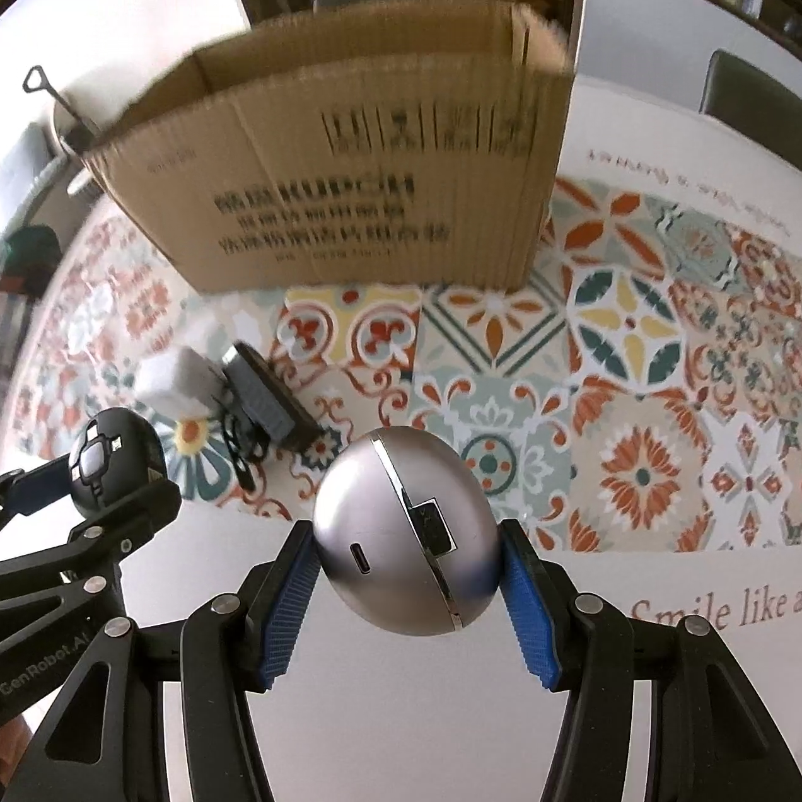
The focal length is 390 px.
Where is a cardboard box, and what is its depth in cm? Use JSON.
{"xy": [388, 142], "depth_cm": 12.5}
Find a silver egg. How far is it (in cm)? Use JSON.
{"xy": [405, 529], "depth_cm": 9.7}
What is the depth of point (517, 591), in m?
0.093
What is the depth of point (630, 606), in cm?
17.1
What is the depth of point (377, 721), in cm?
16.7
